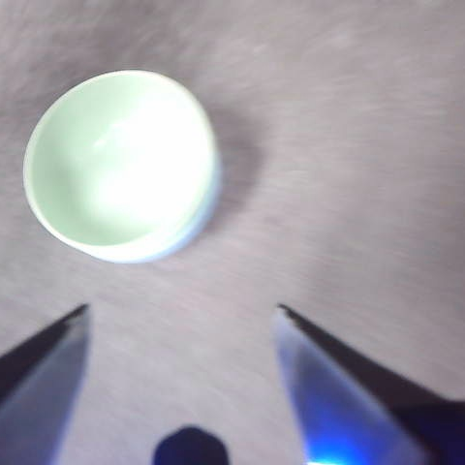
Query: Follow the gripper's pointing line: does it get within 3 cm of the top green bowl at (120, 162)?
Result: Nope.
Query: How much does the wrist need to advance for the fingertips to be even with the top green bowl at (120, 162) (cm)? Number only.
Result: 27.8
